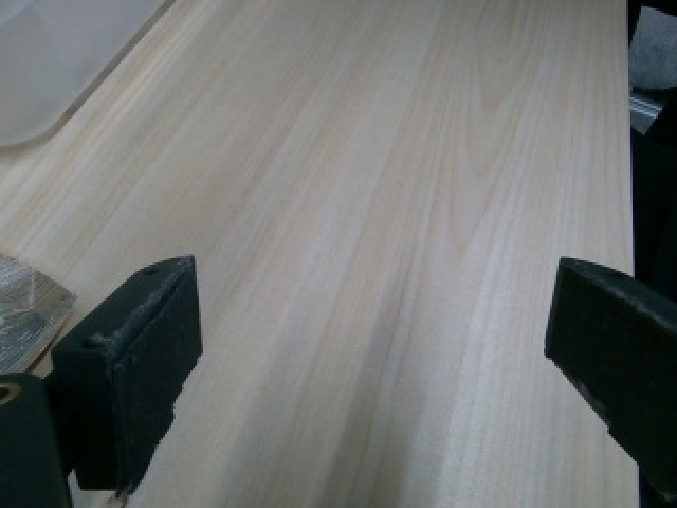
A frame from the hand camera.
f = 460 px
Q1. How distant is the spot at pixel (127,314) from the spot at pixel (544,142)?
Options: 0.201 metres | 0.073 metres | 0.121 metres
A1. 0.201 metres

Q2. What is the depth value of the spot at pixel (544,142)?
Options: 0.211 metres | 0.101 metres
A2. 0.211 metres

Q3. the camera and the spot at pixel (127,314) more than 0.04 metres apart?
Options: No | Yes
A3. Yes

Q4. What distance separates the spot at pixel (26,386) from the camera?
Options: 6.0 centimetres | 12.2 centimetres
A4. 6.0 centimetres

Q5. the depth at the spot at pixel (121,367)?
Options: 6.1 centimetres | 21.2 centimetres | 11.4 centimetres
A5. 6.1 centimetres

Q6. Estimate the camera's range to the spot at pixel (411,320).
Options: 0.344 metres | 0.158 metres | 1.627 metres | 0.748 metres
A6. 0.158 metres

